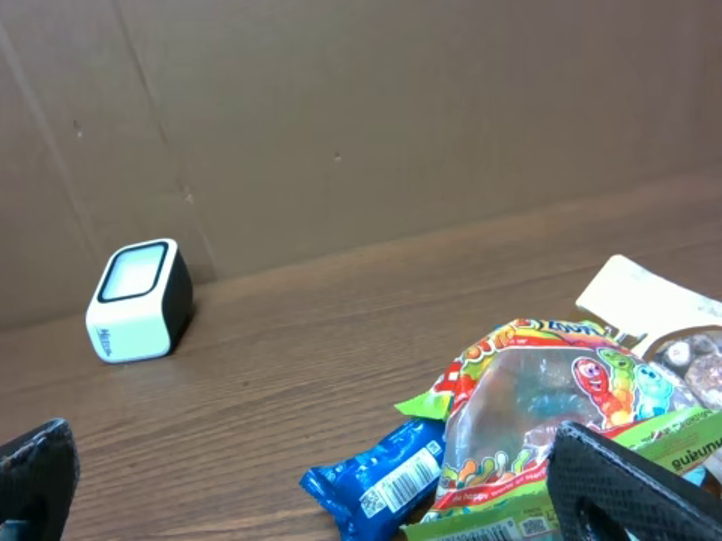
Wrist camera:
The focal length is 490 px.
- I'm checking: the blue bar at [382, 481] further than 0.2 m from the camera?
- yes
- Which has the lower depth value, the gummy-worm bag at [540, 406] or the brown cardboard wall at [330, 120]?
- The gummy-worm bag, by the look of it.
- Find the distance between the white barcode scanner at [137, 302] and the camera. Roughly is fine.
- It's roughly 0.48 m from the lens.
